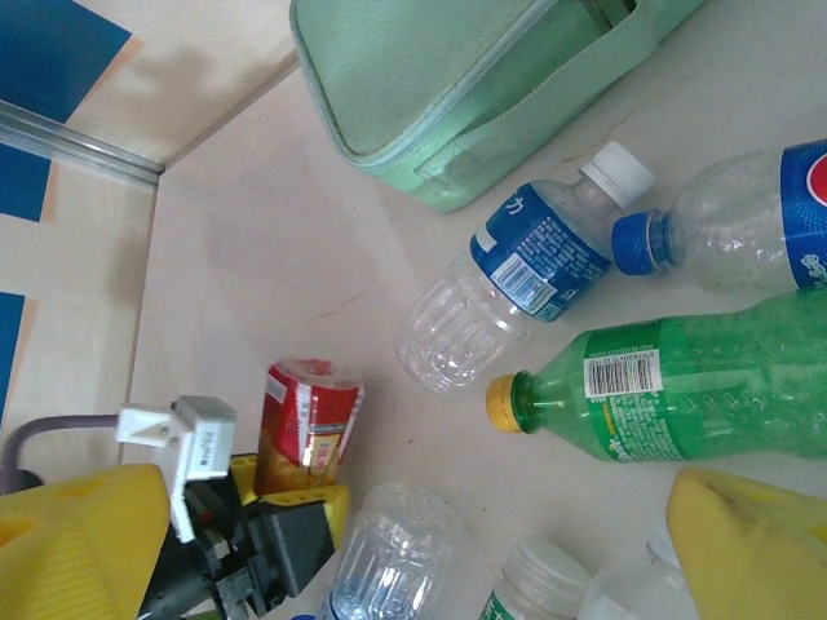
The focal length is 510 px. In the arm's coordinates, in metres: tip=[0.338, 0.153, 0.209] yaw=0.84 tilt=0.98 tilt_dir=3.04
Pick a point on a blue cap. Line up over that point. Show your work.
Blue cap: pixel (629, 233)
Going straight down, the gripper lands at: (692, 468)
Error right in the image ~ -0.003 m
Error up in the image ~ 0.106 m
Image right, in the arm's axes = (cos(yaw), sin(yaw)) = (cos(0.84), sin(0.84)) = (0.667, 0.745)
Image up, in the arm's axes = (-sin(yaw), cos(yaw)) = (-0.745, 0.667)
Move = error right * image right + error up * image up = -0.003 * (0.667, 0.745) + 0.106 * (-0.745, 0.667) = (-0.081, 0.068) m
Target = tip + move = (0.338, 0.153) + (-0.081, 0.068) = (0.257, 0.221) m
Length of the move = sqrt((-0.081)**2 + 0.068**2) = 0.106 m
Lined up before the move (within 0.02 m)? 0.106 >= 0.02, so no
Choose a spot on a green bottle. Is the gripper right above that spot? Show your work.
Green bottle: pixel (690, 388)
Going straight down, the gripper lands at: (692, 468)
Error right in the image ~ 0.018 m
Error up in the image ~ 0.029 m
Image right, in the arm's axes = (cos(yaw), sin(yaw)) = (cos(0.84), sin(0.84)) = (0.667, 0.745)
Image up, in the arm's axes = (-sin(yaw), cos(yaw)) = (-0.745, 0.667)
Move = error right * image right + error up * image up = 0.018 * (0.667, 0.745) + 0.029 * (-0.745, 0.667) = (-0.010, 0.033) m
Target = tip + move = (0.338, 0.153) + (-0.010, 0.033) = (0.328, 0.186) m
Length of the move = sqrt((-0.010)**2 + 0.033**2) = 0.034 m
Lined up (within 0.02 m)? 0.034 >= 0.02, so no
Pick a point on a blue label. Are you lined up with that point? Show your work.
Blue label: pixel (533, 257)
Going straight down, the gripper lands at: (692, 468)
Error right in the image ~ -0.044 m
Error up in the image ~ 0.097 m
Image right, in the arm's axes = (cos(yaw), sin(yaw)) = (cos(0.84), sin(0.84)) = (0.667, 0.745)
Image up, in the arm's axes = (-sin(yaw), cos(yaw)) = (-0.745, 0.667)
Move = error right * image right + error up * image up = -0.044 * (0.667, 0.745) + 0.097 * (-0.745, 0.667) = (-0.102, 0.032) m
Target = tip + move = (0.338, 0.153) + (-0.102, 0.032) = (0.236, 0.185) m
Length of the move = sqrt((-0.102)**2 + 0.032**2) = 0.107 m
Lined up (within 0.02 m)? 0.107 >= 0.02, so no
